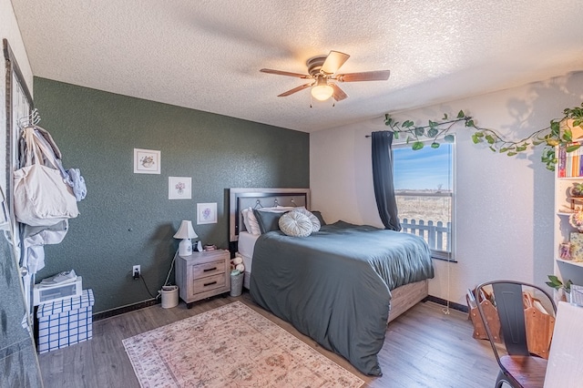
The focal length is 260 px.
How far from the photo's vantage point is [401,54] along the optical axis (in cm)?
200

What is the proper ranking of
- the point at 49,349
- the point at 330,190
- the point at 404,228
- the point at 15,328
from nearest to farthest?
1. the point at 15,328
2. the point at 49,349
3. the point at 404,228
4. the point at 330,190

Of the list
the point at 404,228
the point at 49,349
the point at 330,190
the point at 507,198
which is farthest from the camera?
the point at 330,190

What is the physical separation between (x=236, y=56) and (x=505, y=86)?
264 centimetres

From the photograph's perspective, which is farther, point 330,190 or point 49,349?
point 330,190

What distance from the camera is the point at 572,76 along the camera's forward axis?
2318mm

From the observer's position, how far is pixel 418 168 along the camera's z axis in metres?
3.39

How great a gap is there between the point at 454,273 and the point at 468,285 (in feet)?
0.58

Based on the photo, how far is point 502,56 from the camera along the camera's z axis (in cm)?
201

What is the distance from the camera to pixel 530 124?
8.37 ft

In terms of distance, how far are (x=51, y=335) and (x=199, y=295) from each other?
4.21 ft

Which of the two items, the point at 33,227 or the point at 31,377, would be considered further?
the point at 33,227

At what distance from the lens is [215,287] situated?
3195mm

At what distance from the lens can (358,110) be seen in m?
3.43

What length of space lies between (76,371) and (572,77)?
480 cm

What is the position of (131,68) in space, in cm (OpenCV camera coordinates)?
(-140, -110, 226)

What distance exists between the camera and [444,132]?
3.13 m

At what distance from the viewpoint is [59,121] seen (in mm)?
2539

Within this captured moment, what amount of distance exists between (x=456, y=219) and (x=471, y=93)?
1.40 metres

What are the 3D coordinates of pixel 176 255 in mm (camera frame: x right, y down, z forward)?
(-1433, 764, 3209)

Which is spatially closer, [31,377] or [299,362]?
[31,377]

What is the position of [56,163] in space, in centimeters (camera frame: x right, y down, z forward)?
(-186, -24, 204)

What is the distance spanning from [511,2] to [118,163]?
3.51 metres
